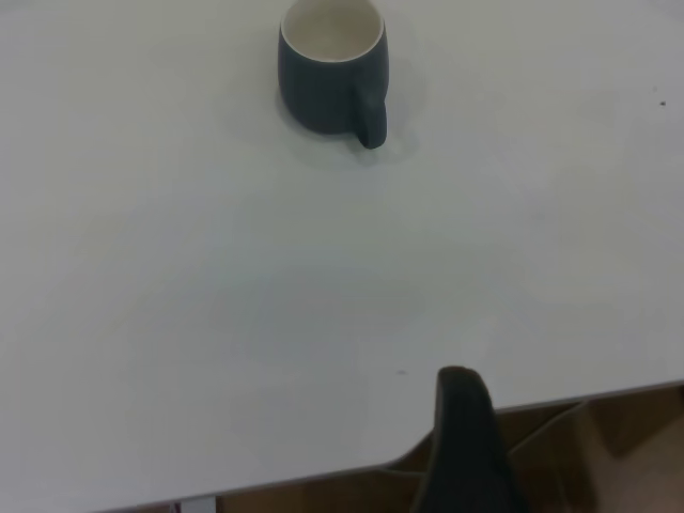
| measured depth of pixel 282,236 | 0.53 m. |
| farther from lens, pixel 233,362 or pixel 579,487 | Pixel 579,487. |
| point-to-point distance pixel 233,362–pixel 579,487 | 1.09 m. |
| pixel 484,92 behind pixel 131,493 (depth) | 0.14 m. |
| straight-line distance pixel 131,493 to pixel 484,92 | 0.43 m. |
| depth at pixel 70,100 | 0.57 m. |
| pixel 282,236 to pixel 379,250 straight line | 0.08 m. |
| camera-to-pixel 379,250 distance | 0.52 m. |
